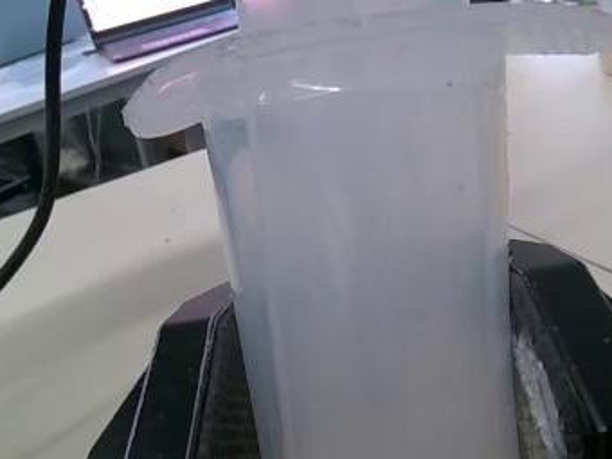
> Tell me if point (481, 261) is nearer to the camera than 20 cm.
yes
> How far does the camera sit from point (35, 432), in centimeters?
30.0 cm
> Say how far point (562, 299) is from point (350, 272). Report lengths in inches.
0.9 in
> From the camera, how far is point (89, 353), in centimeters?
34.7 cm
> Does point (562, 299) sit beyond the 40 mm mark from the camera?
yes
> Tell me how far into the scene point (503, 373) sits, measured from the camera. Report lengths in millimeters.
81 mm
